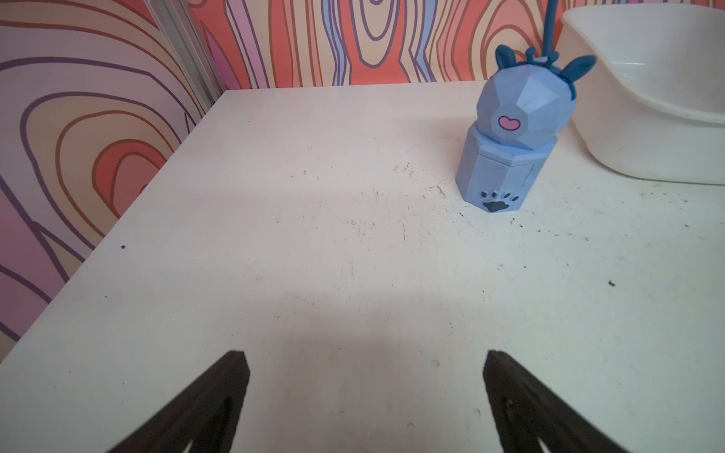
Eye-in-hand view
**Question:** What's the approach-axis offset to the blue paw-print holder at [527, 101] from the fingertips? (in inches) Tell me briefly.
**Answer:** About 4.3 in, forward only.

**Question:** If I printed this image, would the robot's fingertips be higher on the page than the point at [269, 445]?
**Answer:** Yes.

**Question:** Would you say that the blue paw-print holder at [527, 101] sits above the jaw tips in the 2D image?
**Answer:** Yes.

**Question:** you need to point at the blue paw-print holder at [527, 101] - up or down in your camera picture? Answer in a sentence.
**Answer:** Go up.

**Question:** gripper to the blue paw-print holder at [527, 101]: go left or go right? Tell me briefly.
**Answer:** Right, that's it.

